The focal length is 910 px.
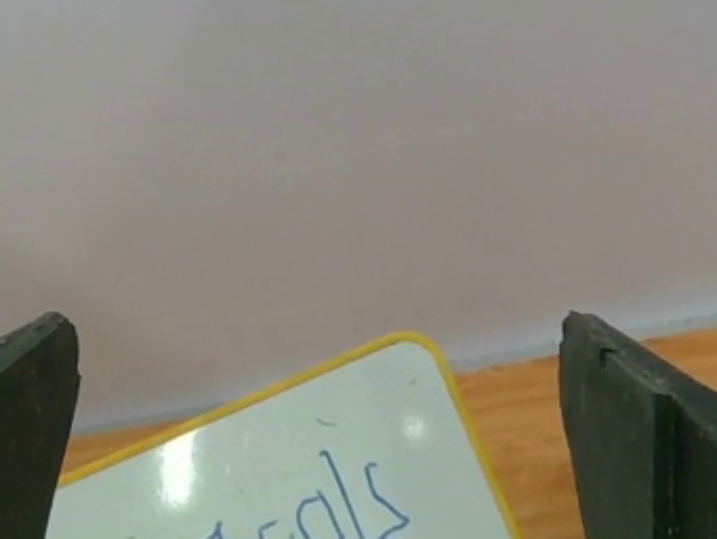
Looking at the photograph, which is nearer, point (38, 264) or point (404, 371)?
point (404, 371)

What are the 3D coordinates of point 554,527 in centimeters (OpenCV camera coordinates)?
(15.0, 19.6, 70.3)

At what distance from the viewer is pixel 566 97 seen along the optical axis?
2.371ft

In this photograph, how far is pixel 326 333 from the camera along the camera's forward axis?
88.1 cm

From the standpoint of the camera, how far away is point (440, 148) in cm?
75.4

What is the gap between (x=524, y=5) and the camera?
677mm

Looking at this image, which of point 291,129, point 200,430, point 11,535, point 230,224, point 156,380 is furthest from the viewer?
point 156,380

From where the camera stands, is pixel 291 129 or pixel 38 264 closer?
pixel 291 129

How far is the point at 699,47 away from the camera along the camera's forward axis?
692mm

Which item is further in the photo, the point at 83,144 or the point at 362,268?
the point at 362,268

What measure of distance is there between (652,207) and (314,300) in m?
0.317

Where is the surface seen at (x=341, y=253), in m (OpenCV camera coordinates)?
(-0.015, -0.015, 0.825)

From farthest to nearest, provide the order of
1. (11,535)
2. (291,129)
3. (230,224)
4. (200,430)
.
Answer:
(230,224) → (291,129) → (200,430) → (11,535)

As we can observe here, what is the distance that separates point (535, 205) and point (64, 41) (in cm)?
41.4

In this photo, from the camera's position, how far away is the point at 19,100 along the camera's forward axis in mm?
740

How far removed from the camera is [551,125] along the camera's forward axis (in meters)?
0.737

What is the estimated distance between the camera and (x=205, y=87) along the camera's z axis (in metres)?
0.727

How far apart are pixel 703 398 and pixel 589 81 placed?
25.26 inches

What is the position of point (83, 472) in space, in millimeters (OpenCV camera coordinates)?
(-160, 117, 532)

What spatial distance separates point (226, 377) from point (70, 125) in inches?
12.02

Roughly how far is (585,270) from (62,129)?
1.564 ft

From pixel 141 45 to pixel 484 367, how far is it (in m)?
0.426

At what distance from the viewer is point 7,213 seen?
80.9cm
